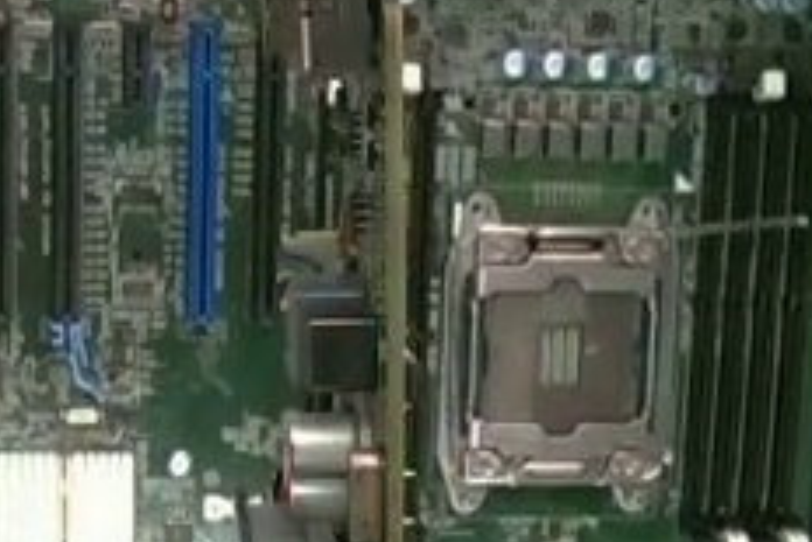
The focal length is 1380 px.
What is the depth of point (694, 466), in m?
0.451
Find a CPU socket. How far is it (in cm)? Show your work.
Position in the image: (554, 309)
Opposite edges: (554, 482), (560, 224)
Size in the image = √((560 − 554)² + (482 − 224)²) = 258 px
Actual size ≈ 8.3 cm
Distance = focal length × actual size / size in the image = 1380 × 8.3 / 258 = 44.4 cm
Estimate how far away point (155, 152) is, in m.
0.424
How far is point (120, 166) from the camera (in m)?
0.424
